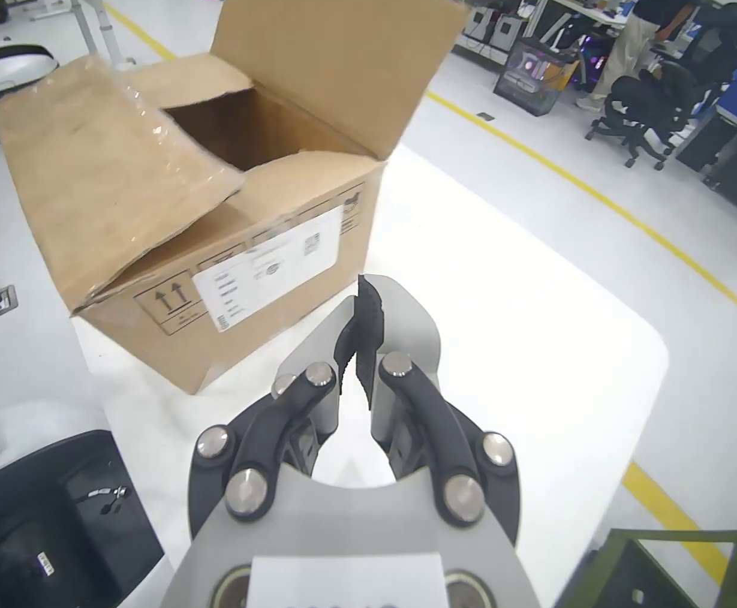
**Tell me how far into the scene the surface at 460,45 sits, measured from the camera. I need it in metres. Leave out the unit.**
2.720

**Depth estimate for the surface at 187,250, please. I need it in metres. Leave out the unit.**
0.165

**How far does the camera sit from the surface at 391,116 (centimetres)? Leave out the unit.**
23.3

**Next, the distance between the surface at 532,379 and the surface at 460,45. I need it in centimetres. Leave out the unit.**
366.1

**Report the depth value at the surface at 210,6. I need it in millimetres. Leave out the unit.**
2783

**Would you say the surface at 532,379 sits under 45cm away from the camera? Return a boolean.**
true

